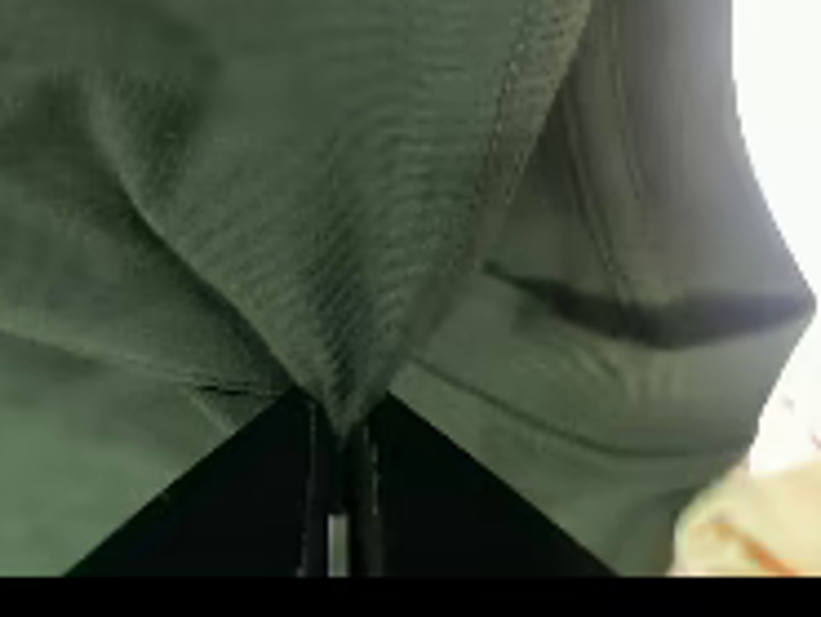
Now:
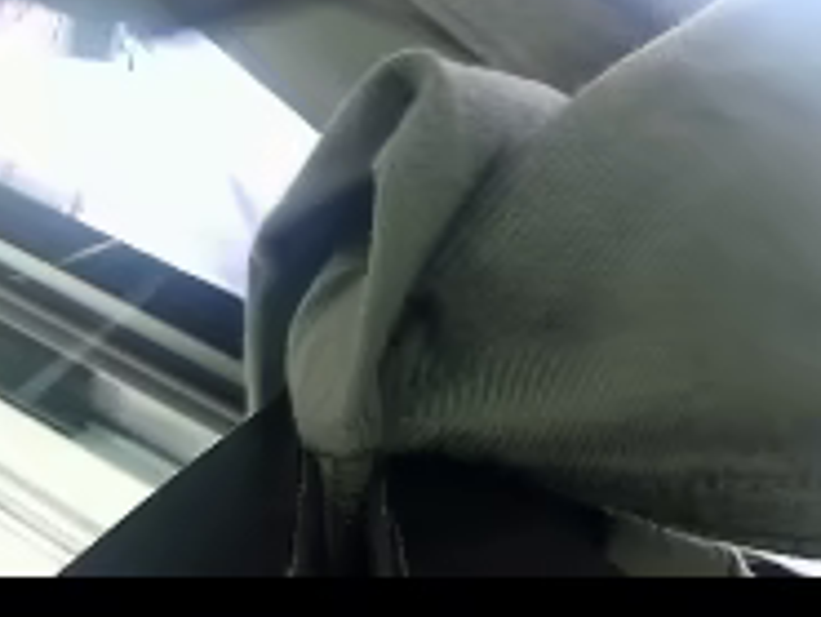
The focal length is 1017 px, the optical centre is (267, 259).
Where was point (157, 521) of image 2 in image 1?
on the gripper
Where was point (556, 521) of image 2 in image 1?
on the gripper
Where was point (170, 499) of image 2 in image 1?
on the gripper
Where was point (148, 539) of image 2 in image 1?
on the gripper
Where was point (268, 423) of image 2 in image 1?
on the gripper
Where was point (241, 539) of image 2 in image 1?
on the gripper
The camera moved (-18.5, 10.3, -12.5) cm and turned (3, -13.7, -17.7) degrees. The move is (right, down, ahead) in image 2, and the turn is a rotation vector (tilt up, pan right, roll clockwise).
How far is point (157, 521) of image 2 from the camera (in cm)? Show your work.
Match in image 1: it moves with the camera, so can't triangulate
Depth by eye ≈ 11.1 cm
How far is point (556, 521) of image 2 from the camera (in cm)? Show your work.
Match in image 1: it moves with the camera, so can't triangulate
Depth by eye ≈ 11.2 cm
